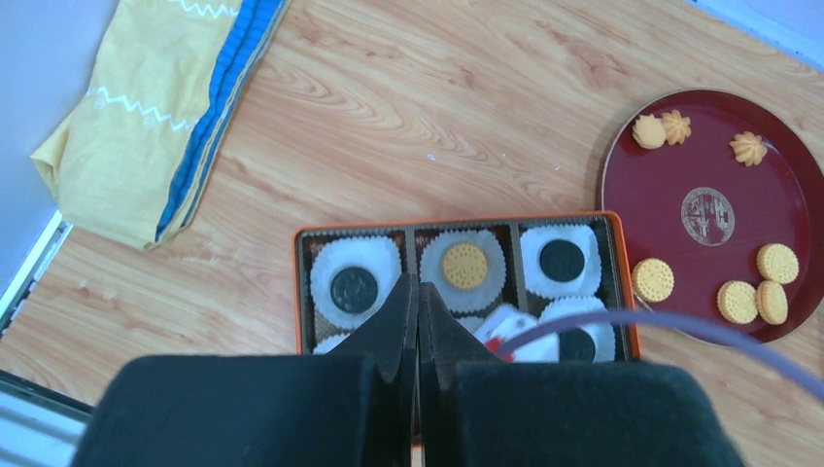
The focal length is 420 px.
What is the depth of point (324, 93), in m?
0.45
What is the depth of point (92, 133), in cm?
39.0
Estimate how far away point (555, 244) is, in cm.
44.4
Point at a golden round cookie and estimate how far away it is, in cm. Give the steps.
Pixel: (462, 265)
Edges: (464, 242), (464, 289)
Span in pixels = 289 − 242 = 47 px
True span ≈ 4.7 cm
Depth = focal length × true span ÷ span in pixels = 420 × 4.7 ÷ 47 = 42.0 cm
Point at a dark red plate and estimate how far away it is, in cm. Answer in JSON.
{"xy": [702, 206], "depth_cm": 49.7}
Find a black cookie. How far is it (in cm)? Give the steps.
Pixel: (353, 291)
Edges: (337, 306), (370, 273)
Span in pixels = √((370 − 337)² + (306 − 273)²) = 47 px
True span ≈ 4.5 cm
Depth = focal length × true span ÷ span in pixels = 420 × 4.5 ÷ 47 = 40.2 cm
